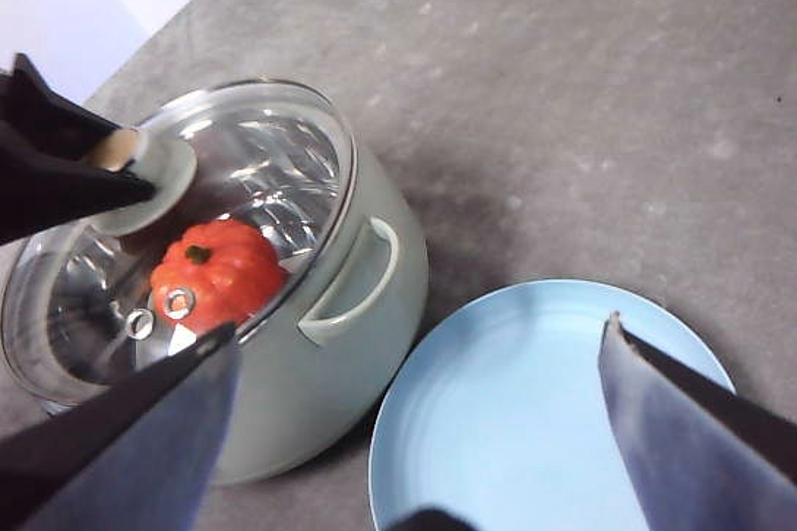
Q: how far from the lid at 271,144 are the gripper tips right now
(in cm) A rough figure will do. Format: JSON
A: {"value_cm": 37}
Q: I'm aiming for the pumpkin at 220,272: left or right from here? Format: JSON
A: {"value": "left"}
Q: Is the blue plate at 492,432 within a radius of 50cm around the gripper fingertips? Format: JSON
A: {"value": true}
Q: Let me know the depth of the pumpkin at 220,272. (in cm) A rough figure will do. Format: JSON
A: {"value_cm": 41}
